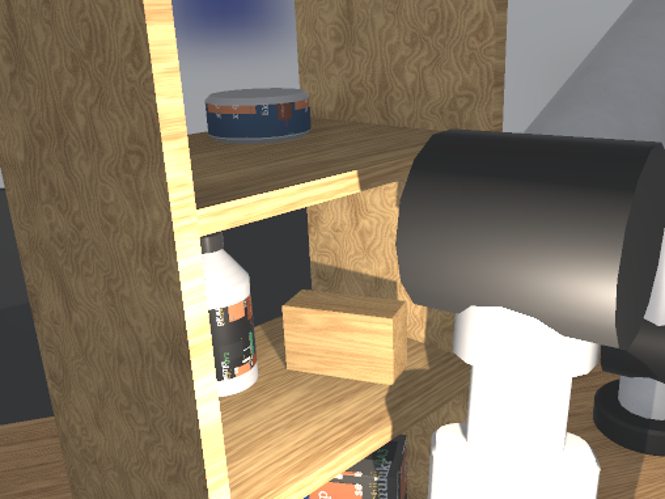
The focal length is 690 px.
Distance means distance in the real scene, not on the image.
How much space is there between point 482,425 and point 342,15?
1.298 feet

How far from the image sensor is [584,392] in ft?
3.160

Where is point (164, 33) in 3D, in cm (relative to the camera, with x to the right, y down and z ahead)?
(-7.8, -10.1, 33.3)

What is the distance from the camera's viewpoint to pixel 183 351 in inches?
15.08

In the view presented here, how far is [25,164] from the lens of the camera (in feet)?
1.556

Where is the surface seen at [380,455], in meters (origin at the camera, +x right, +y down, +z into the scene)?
(0.043, 0.186, 0.618)

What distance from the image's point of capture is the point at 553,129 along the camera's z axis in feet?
1.286

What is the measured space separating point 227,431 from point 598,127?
340 millimetres

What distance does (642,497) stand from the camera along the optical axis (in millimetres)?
746

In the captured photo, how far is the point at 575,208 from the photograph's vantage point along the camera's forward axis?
1.047ft

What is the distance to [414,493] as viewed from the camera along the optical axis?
718 mm

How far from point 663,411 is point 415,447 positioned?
341mm

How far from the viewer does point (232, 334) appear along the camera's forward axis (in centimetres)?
56.6
